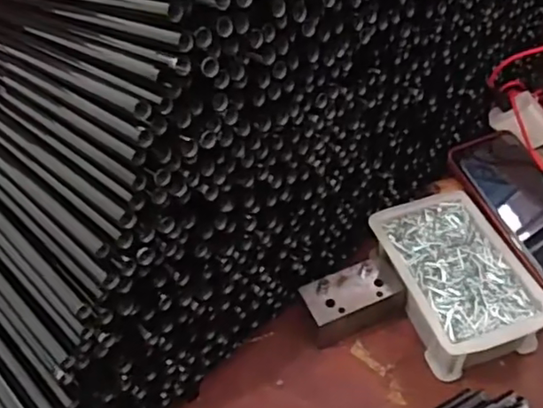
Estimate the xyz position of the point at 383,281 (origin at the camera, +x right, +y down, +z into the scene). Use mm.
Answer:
(92, 64, 487)

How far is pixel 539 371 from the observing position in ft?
1.51

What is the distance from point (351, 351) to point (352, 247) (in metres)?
0.10

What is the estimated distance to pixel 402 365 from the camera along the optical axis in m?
0.47

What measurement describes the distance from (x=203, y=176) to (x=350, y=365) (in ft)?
0.66

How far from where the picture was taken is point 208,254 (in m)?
0.42

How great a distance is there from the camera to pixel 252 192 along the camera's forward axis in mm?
420

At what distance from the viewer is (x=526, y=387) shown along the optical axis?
45.6cm

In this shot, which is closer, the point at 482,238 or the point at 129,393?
the point at 129,393

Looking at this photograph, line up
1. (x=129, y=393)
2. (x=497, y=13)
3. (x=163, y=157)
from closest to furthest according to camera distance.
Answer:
(x=163, y=157) → (x=129, y=393) → (x=497, y=13)

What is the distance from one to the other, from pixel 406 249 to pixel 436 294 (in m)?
0.05

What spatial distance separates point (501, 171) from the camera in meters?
0.93

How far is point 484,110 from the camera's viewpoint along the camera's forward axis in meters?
0.61

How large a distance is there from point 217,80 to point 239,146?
0.05 m

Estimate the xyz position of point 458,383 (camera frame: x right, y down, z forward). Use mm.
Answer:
(145, 139, 457)

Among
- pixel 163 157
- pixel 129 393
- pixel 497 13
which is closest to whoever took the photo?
pixel 163 157

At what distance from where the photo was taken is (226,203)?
411 mm

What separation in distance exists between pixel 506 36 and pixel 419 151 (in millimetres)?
145

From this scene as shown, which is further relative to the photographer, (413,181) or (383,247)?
(413,181)

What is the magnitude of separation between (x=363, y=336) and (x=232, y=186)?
178mm

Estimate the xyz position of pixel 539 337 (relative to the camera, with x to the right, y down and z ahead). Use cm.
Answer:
(21.9, 10.9, 47.6)

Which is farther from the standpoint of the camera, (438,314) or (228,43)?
(438,314)

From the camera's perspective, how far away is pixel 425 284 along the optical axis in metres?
0.47
